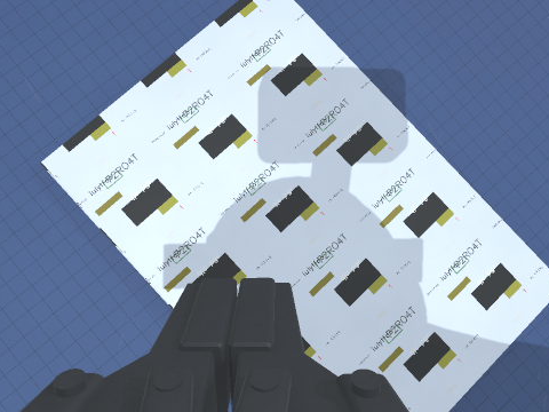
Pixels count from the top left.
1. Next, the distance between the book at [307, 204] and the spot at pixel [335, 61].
That's roughly 86 millimeters.
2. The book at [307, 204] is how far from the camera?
Roughly 252 millimeters.
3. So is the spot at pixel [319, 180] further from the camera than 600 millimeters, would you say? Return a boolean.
false
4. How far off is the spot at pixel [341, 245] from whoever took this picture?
Maybe 251 millimeters.
